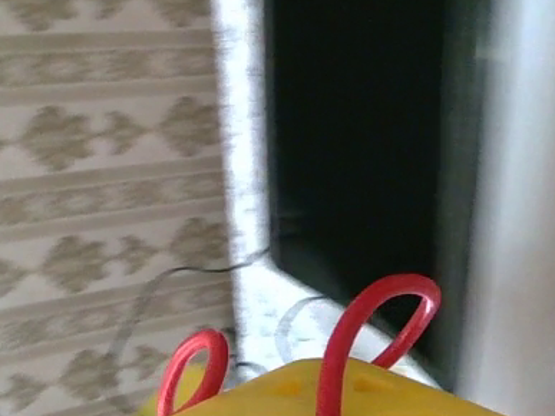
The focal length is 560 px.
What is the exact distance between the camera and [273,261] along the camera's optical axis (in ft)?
0.70

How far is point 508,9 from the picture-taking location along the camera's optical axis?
3.06 inches

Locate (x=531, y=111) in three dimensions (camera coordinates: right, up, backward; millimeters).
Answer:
(37, 14, -78)

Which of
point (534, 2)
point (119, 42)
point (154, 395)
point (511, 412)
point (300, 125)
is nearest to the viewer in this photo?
point (534, 2)

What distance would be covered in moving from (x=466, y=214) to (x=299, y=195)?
0.11 m

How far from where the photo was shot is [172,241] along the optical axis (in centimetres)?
66.3

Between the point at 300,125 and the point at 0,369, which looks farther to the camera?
the point at 0,369

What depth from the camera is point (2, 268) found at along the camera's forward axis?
606 millimetres

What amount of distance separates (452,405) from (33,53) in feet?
1.88

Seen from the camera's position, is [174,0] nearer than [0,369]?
Yes

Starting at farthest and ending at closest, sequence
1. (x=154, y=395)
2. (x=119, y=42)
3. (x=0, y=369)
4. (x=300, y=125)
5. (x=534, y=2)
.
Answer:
(x=154, y=395)
(x=0, y=369)
(x=119, y=42)
(x=300, y=125)
(x=534, y=2)

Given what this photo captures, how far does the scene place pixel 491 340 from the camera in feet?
0.31

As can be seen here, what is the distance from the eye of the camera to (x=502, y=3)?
0.258ft

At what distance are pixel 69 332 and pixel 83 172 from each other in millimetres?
184

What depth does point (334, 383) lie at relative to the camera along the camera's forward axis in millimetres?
75

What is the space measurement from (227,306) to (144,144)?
23.0 centimetres

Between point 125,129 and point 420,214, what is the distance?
0.45 m

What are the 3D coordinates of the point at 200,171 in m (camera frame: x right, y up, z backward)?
(-0.088, 0.042, -0.647)

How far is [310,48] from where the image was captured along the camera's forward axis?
18.6 centimetres

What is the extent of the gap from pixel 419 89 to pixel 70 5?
45.5 cm

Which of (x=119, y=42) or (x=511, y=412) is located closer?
(x=511, y=412)

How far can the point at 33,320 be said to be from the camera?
2.080 ft

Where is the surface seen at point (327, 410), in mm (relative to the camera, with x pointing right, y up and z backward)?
(6, -25, -71)
